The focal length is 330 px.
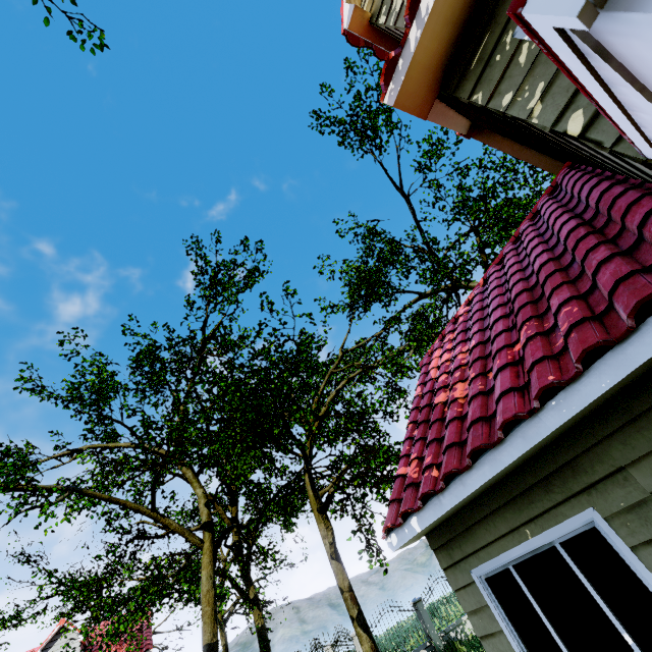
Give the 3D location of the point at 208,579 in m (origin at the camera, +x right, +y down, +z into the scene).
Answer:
(-4.29, 9.23, 11.89)

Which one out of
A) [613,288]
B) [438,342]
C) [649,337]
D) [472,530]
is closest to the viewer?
[649,337]

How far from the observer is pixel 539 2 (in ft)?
2.49

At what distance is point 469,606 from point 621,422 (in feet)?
10.6

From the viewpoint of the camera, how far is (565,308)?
3.30 metres

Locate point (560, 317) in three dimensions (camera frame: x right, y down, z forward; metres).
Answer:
(2.39, -0.09, 3.31)

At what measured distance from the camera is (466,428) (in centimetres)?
423

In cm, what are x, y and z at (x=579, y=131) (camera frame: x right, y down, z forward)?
(187, -143, 241)

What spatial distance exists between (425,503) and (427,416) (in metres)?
1.83

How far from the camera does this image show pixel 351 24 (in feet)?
14.8

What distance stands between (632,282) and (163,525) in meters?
15.8

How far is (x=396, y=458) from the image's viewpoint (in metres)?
13.4

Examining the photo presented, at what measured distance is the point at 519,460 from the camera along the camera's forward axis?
11.2 ft

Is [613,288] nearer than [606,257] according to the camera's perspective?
Yes

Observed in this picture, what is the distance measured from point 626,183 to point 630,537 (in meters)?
3.56

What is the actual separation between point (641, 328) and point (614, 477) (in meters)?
1.48

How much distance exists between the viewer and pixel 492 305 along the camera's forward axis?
548cm

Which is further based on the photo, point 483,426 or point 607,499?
point 483,426

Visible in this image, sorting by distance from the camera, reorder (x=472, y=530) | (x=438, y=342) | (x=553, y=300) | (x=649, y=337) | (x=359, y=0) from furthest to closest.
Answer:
(x=438, y=342) → (x=359, y=0) → (x=472, y=530) → (x=553, y=300) → (x=649, y=337)

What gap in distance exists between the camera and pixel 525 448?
318cm

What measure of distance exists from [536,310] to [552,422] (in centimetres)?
161

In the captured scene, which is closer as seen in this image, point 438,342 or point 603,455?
point 603,455

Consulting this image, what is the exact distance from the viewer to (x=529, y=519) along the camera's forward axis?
361 centimetres
